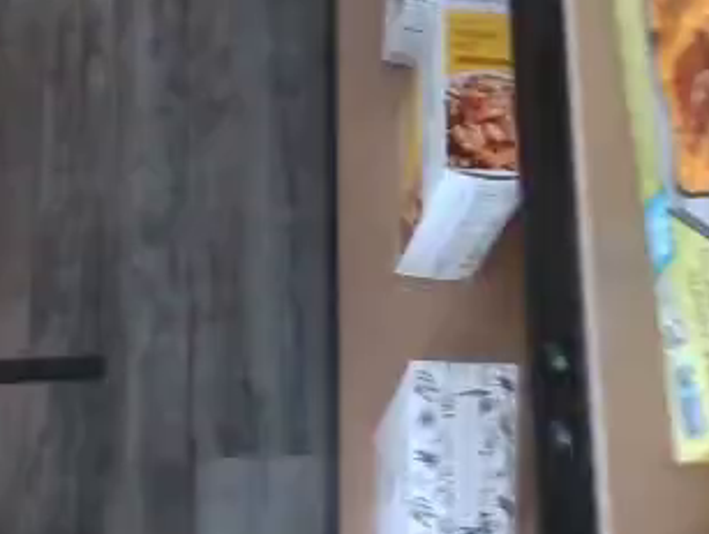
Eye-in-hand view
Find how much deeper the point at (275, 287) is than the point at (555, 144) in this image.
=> 725 mm
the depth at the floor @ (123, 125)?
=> 1152 mm
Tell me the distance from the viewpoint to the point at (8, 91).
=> 1154 mm
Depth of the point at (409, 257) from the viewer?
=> 1005 mm
